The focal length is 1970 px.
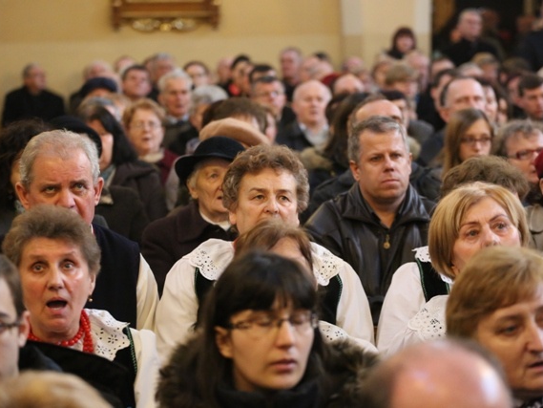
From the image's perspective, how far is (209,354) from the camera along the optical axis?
214 inches

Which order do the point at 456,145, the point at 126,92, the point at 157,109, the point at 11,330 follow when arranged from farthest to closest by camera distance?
the point at 126,92 → the point at 157,109 → the point at 456,145 → the point at 11,330

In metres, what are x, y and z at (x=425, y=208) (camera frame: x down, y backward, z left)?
(0.02, -9.79, -0.76)

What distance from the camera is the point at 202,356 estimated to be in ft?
17.8

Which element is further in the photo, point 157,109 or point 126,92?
point 126,92

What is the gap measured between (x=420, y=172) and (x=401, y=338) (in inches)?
169

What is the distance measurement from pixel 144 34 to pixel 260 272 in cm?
2170

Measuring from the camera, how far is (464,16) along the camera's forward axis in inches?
962

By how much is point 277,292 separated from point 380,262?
4121mm

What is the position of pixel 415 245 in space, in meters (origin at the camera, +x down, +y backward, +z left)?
(0.20, -9.41, -0.69)

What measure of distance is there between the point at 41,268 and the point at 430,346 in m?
2.71

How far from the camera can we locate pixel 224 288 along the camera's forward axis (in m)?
5.37

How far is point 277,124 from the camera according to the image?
1607cm

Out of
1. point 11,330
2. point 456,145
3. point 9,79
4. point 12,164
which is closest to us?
point 11,330

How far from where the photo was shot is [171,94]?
58.2 feet

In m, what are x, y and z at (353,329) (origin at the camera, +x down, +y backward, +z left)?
(0.49, -7.65, -0.32)

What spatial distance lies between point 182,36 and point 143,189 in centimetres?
1482

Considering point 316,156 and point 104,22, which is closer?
point 316,156

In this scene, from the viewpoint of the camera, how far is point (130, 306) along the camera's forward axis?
793 centimetres

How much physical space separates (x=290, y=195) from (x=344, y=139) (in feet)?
14.3

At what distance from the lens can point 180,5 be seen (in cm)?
2677

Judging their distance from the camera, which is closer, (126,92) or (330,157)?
(330,157)

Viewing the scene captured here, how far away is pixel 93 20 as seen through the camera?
26.5m
